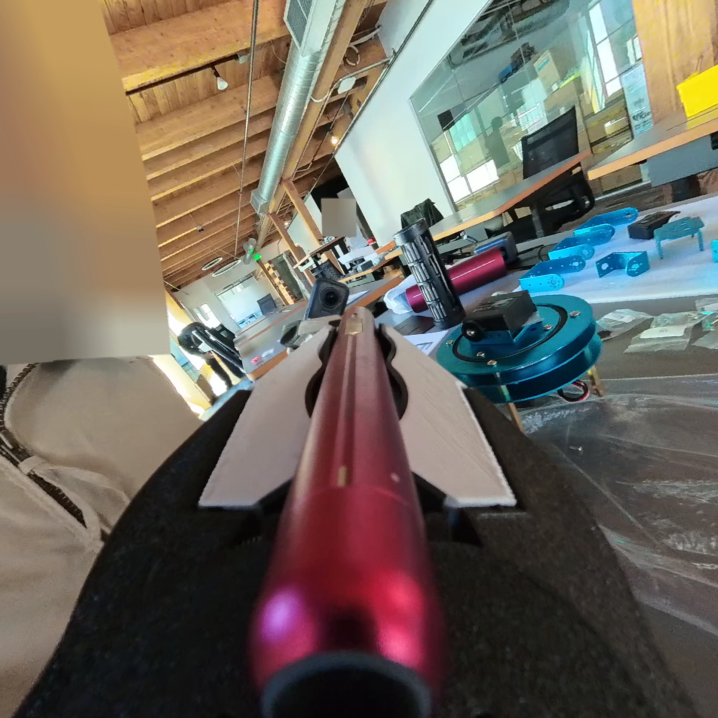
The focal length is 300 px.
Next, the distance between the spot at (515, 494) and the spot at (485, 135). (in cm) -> In the real scene, the spot at (515, 494) and the spot at (485, 135) are separated by 549.3cm, point to point.
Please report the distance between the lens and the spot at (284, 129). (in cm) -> The camera sees the spot at (284, 129) at a depth of 431.5cm.
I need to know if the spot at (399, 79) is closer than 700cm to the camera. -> yes
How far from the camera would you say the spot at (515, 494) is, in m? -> The estimated depth of the spot at (515, 494) from the camera is 0.064m.
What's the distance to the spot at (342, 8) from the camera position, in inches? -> The range from the camera to the spot at (342, 8) is 107.5in.
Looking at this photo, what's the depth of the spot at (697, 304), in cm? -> The spot at (697, 304) appears at a camera distance of 27.5cm.
